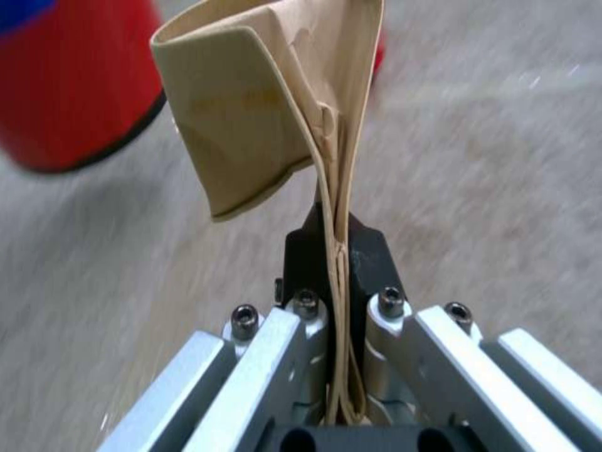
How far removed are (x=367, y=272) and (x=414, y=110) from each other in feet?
0.923

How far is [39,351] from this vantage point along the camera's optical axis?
240 millimetres

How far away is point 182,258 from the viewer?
271 mm

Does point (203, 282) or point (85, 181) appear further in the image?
point (85, 181)

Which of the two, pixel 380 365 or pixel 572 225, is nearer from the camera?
pixel 380 365

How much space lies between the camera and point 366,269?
106mm

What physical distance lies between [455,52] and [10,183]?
61.9 centimetres

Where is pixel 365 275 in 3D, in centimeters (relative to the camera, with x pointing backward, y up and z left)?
(-10.3, -1.3, -2.1)

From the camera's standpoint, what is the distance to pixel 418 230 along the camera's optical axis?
240 millimetres

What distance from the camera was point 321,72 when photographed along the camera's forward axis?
11.8cm

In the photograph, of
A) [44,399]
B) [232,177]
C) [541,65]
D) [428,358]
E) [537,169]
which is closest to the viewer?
[428,358]

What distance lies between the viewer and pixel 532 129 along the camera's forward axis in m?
0.289

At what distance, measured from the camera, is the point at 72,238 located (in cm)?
32.5

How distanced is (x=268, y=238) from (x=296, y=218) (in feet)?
0.100

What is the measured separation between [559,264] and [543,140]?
118 mm

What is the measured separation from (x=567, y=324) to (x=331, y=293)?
0.167 meters

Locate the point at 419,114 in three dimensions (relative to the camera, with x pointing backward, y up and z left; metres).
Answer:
(-0.336, 0.090, -0.128)

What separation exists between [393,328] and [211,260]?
0.673ft

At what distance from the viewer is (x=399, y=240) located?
23.7cm

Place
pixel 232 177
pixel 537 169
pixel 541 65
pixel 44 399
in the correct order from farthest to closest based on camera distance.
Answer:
pixel 541 65, pixel 537 169, pixel 44 399, pixel 232 177

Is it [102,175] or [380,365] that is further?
[102,175]

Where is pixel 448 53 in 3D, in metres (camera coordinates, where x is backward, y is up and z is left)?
(-0.414, 0.173, -0.197)

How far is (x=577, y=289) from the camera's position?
0.190 m
